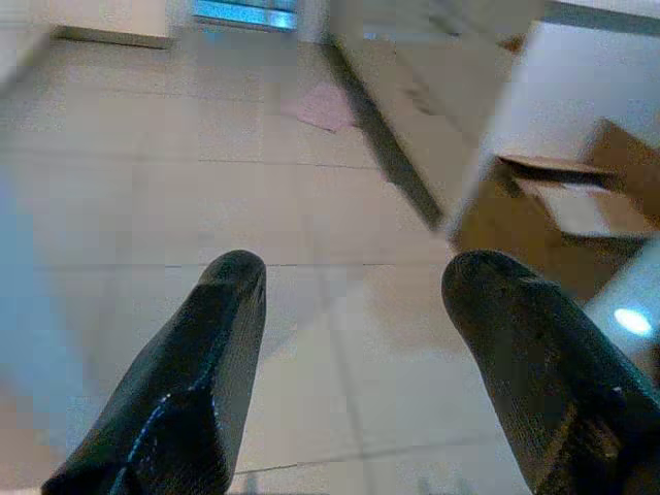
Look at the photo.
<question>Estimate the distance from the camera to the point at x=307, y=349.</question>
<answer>97.1 centimetres</answer>
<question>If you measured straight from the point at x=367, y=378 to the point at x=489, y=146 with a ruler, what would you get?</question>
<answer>69.3 centimetres</answer>
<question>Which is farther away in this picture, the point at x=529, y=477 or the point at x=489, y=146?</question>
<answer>the point at x=489, y=146</answer>
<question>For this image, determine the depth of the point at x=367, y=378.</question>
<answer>94.4 centimetres</answer>
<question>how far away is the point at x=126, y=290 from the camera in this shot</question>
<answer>99.8 centimetres</answer>
